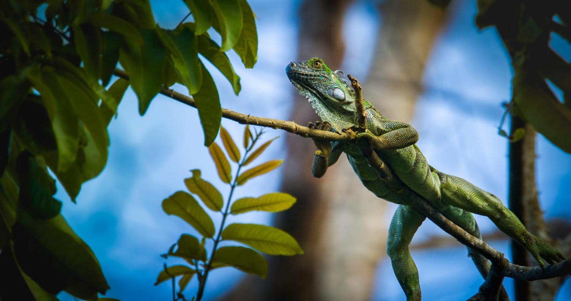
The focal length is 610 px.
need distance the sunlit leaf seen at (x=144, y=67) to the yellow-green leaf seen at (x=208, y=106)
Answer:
The actual distance between the sunlit leaf seen at (x=144, y=67) and the yellow-green leaf seen at (x=208, y=106) is close to 0.08 m.
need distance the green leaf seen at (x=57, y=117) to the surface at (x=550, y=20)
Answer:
The actual distance between the green leaf seen at (x=57, y=117) and the surface at (x=550, y=20) is close to 0.65 m.
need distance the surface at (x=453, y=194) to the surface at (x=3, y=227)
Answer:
The actual distance between the surface at (x=453, y=194) and the surface at (x=3, y=227) is close to 0.56 m.
